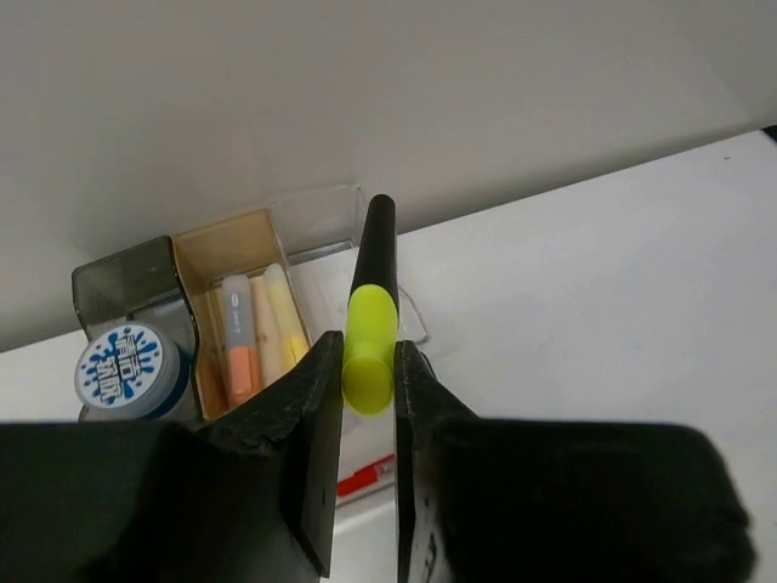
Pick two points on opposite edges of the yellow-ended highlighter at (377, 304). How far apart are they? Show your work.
Real size ~ 1.5 cm
Endpoints: (349, 303), (397, 306)
Size in the image = sqrt((397 - 349)**2 + (306 - 303)**2) = 48 px
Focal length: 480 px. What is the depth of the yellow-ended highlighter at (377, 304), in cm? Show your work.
Depth = focal length * real size / size in the image = 480 * 1.5 / 48 = 15.0 cm
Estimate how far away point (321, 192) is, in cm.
40.0
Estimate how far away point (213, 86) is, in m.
0.290
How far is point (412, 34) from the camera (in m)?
0.305
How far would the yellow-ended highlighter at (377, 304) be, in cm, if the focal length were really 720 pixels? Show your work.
Depth = focal length * real size / size in the image = 720 * 1.5 / 48 = 22.5 cm
